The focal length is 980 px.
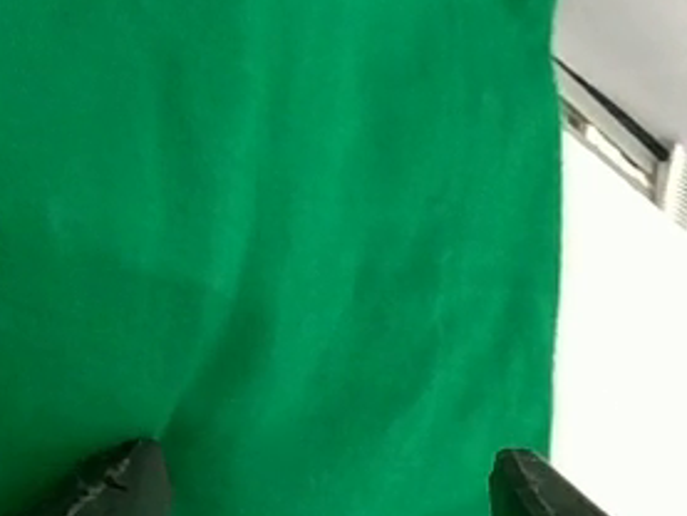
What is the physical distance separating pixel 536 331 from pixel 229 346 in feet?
0.351

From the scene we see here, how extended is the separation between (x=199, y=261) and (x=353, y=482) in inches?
2.23

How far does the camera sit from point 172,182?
0.161 m

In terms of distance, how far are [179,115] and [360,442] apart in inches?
2.87

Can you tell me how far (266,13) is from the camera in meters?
0.181

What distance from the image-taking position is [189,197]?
163 millimetres

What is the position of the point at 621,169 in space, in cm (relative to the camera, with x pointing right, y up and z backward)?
(11.5, 3.6, -40.8)

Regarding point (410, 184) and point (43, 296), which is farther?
point (410, 184)

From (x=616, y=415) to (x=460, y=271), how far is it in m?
0.145

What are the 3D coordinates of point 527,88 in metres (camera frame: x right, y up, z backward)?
(0.046, 0.042, -0.251)

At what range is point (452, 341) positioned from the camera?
0.219 meters

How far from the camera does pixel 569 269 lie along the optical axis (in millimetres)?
314

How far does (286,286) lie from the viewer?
0.591ft

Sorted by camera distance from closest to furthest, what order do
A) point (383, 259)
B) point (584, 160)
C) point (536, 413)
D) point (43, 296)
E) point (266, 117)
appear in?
point (43, 296)
point (266, 117)
point (383, 259)
point (536, 413)
point (584, 160)

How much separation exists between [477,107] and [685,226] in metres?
0.249

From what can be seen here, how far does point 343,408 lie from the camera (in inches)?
7.50

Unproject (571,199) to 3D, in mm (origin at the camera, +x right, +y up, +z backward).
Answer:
(74, 18, -317)

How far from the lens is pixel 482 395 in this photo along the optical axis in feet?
0.752

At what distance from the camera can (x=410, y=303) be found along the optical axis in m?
0.209

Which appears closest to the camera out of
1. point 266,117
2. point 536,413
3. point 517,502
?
point 517,502

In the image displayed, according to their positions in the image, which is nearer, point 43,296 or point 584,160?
point 43,296

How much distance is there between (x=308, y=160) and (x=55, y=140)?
0.056 meters

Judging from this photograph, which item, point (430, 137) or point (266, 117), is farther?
point (430, 137)
